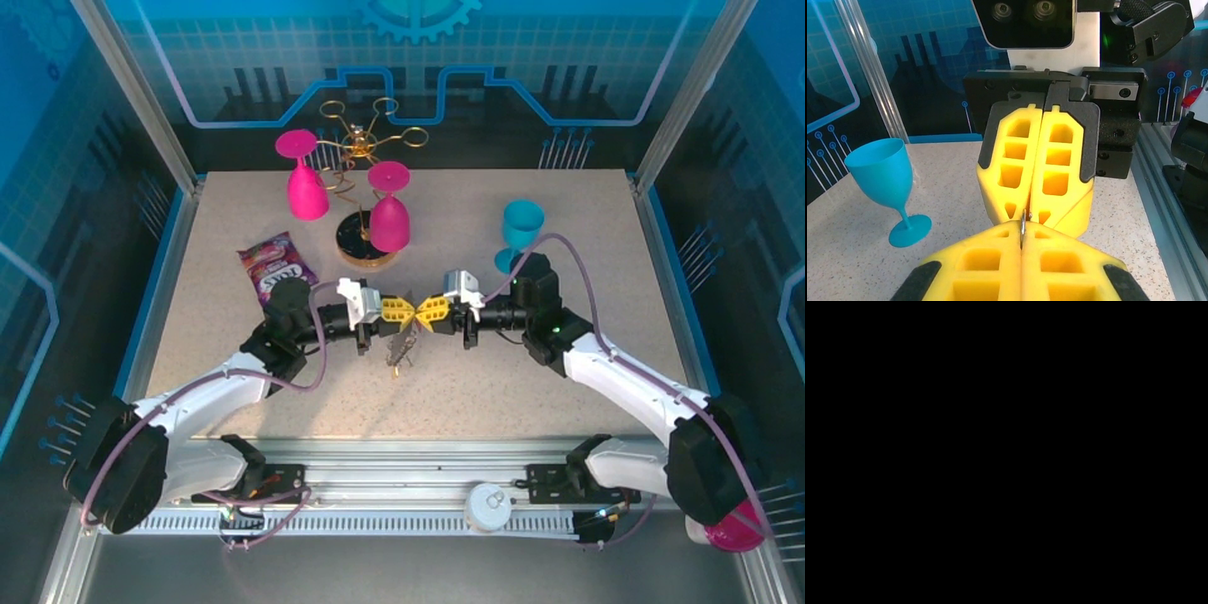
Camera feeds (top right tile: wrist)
Counting only the direction the gripper points, the turquoise plastic goblet @ [887, 182] is ahead of the jaw tips by 23.2 centimetres.
The off-center distance of the turquoise plastic goblet @ [887, 182] from the gripper centerline is 19.5 centimetres to the left.
